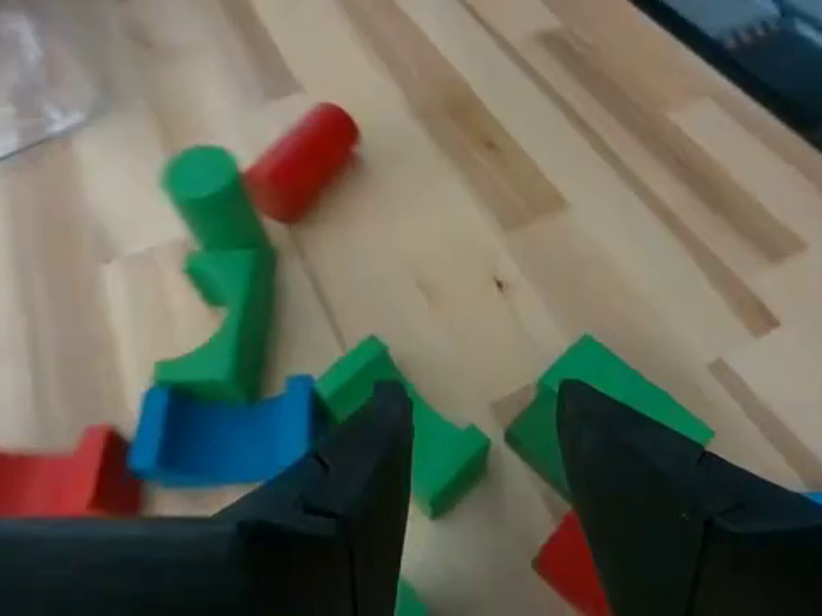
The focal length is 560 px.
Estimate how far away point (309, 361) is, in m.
0.235
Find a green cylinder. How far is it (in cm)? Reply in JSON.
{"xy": [201, 180], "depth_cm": 21.1}
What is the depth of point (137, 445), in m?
0.189
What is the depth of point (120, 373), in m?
0.234
